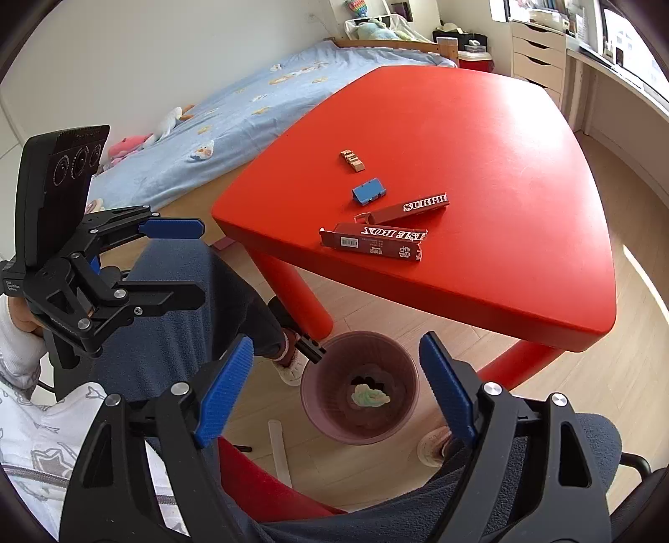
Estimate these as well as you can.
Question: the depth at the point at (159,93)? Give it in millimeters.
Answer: It's roughly 1084 millimeters from the lens.

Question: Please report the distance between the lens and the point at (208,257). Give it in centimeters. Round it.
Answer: I'd estimate 31 centimeters.

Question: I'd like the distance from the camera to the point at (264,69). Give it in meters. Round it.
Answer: I'd estimate 1.27 meters.

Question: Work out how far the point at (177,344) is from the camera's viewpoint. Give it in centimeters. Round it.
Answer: Close to 24 centimeters.

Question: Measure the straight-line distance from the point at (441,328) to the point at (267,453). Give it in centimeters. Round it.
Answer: Somewhere around 58 centimeters.

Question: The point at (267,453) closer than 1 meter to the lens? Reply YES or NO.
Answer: YES

